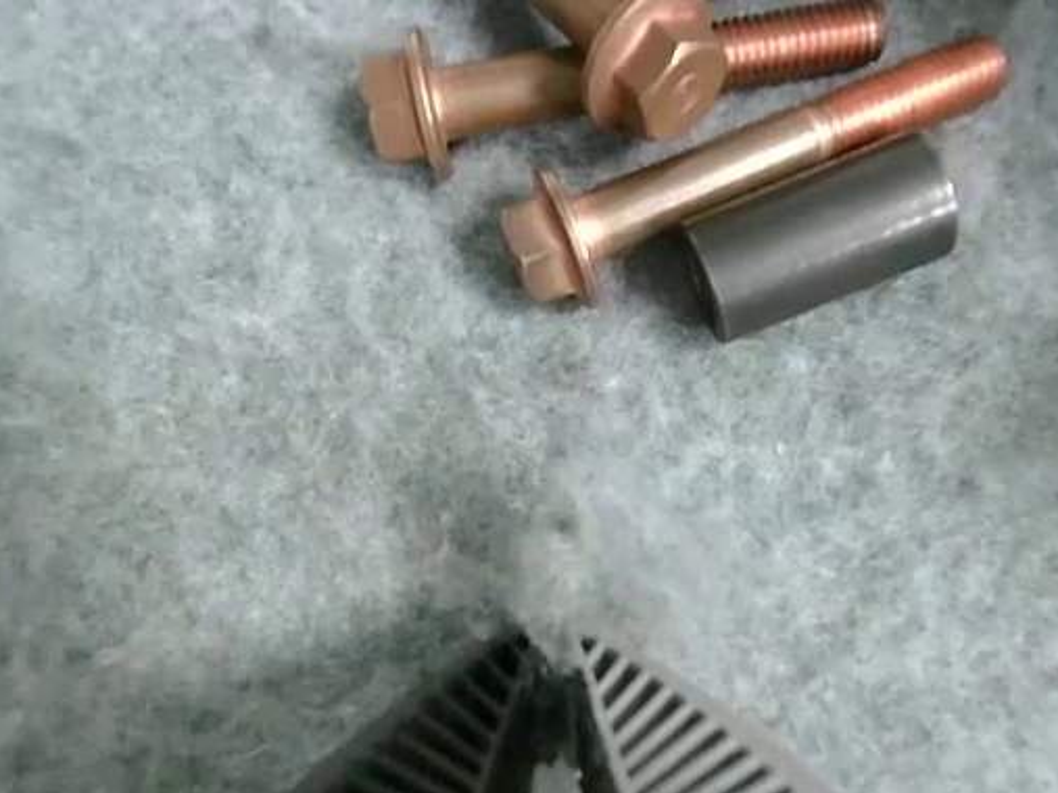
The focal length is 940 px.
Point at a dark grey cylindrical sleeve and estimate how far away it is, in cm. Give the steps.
Position in the image: (823, 234)
Edge pixels: (697, 285), (952, 186)
Size in the image = sqrt((952 - 697)**2 + (285 - 186)**2) = 274 px
Real size ~ 3.6 cm
Distance from the camera = focal length * real size / size in the image = 940 * 3.6 / 274 = 12.4 cm
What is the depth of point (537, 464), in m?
0.133
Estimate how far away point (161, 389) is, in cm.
13.3
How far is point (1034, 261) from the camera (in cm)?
13.3
